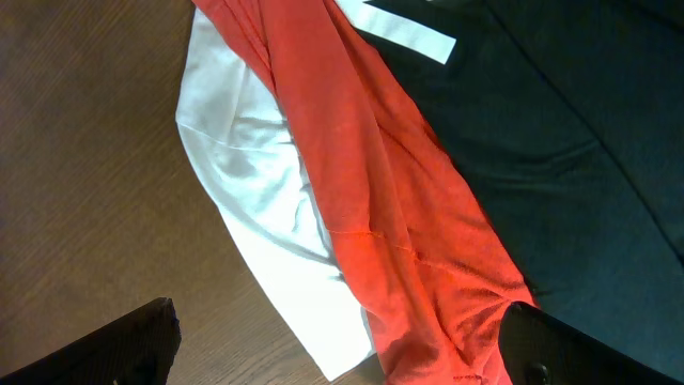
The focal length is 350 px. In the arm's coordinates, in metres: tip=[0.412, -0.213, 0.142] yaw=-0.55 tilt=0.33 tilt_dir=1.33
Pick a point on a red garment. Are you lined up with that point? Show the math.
Red garment: at (433, 277)
Where the gripper would land: (360, 222)
Error right in the image ≈ 0.047 m
Error up in the image ≈ -0.037 m
Image right, in the arm's axes = (cos(yaw), sin(yaw)) = (cos(-0.55), sin(-0.55)) = (0.853, -0.523)
Image up, in the arm's axes = (-sin(yaw), cos(yaw)) = (0.523, 0.853)
Move = error right × image right + error up × image up = 0.047 × (0.853, -0.523) + (-0.037) × (0.523, 0.853) = (0.021, -0.056) m
Target = tip + move = (0.412, -0.213) + (0.021, -0.056) = (0.433, -0.269) m
Length of the move = √(0.021² + (-0.056)²) = 0.060 m
Lined up (within 0.02 m)? 0.060 ≥ 0.02, so no
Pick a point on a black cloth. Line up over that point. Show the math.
Black cloth: at (549, 103)
Where the gripper would land: (360, 222)
Error right in the image ≈ 0.109 m
Error up in the image ≈ 0.073 m
Image right, in the arm's axes = (cos(yaw), sin(yaw)) = (cos(-0.55), sin(-0.55)) = (0.853, -0.523)
Image up, in the arm's axes = (-sin(yaw), cos(yaw)) = (0.523, 0.853)
Move = error right × image right + error up × image up = 0.109 × (0.853, -0.523) + 0.073 × (0.523, 0.853) = (0.131, 0.005) m
Target = tip + move = (0.412, -0.213) + (0.131, 0.005) = (0.543, -0.208) m
Length of the move = √(0.131² + 0.005²) = 0.131 m
Already lined up (within 0.02 m)? 0.131 ≥ 0.02, so no
